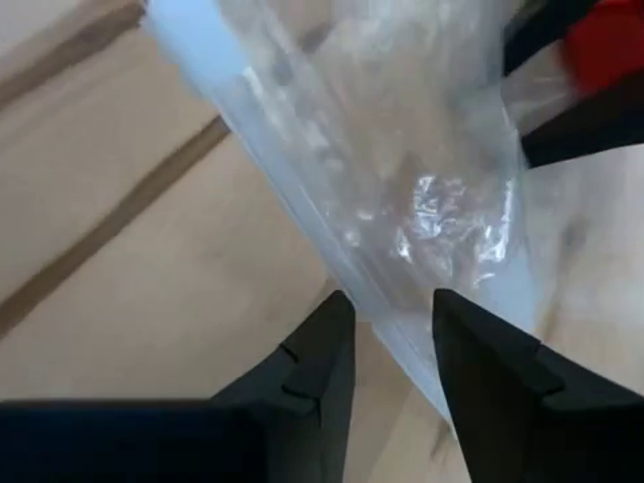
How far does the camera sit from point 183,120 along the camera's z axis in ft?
0.351

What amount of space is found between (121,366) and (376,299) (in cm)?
7.0

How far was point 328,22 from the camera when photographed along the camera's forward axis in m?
0.134

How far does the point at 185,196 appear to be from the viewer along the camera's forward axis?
0.105m

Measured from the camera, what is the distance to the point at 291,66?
125 mm

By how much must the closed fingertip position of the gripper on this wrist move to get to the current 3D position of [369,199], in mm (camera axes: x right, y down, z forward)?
(-2, -31, 27)

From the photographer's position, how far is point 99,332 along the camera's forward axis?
0.093m

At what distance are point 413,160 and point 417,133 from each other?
0.010 m

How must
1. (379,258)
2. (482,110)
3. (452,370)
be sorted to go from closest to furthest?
(452,370)
(379,258)
(482,110)

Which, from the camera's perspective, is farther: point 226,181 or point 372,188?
point 372,188

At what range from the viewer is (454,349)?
0.087m

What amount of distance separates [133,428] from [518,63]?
0.175 metres

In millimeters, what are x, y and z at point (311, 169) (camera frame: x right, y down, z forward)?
(-3, -21, 126)

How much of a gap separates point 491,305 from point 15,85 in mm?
153

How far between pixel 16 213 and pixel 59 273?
0.014m

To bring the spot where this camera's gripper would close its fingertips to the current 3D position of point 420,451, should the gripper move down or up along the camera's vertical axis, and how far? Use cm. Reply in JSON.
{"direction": "down", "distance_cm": 4.8}

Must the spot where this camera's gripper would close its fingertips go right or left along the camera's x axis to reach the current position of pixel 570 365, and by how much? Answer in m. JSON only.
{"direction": "right", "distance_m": 0.022}

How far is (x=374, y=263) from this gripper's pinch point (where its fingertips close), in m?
0.027

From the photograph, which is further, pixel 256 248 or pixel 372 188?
pixel 372 188

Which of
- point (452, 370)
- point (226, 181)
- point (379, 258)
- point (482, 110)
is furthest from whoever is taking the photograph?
point (482, 110)

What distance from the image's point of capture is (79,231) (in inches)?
3.66

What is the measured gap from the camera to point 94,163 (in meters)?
0.096

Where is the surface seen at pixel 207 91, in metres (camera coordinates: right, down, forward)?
(-0.029, -0.038, 0.111)

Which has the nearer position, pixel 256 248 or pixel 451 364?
pixel 451 364

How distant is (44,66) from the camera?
9.3cm

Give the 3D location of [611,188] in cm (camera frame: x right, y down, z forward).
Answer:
(15.5, -2.8, 22.3)

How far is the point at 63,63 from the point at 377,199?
87 millimetres
